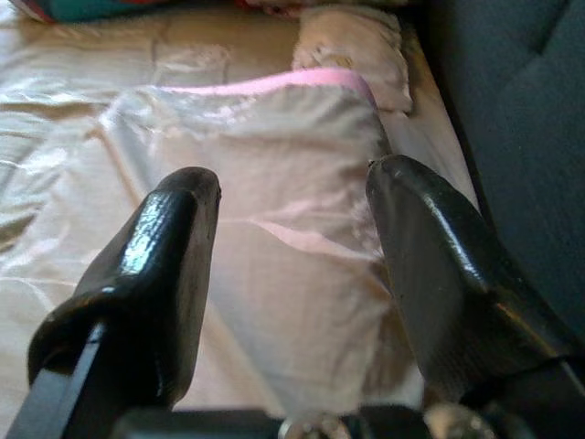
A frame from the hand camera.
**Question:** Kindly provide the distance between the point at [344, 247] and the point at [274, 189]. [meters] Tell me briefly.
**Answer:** About 0.084 m, straight-line.

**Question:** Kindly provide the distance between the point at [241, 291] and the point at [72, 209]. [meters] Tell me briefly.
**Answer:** About 0.202 m, straight-line.

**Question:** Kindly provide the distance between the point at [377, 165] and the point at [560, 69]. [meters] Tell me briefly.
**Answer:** About 0.317 m, straight-line.

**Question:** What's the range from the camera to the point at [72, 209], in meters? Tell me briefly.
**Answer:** I'd say 0.349 m.

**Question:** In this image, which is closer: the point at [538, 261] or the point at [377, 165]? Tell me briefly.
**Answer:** Looks like the point at [377, 165].

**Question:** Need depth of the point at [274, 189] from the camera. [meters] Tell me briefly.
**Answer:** It's roughly 0.322 m from the lens.

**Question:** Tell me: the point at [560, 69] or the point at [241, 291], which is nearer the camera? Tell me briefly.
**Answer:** The point at [241, 291] is nearer.

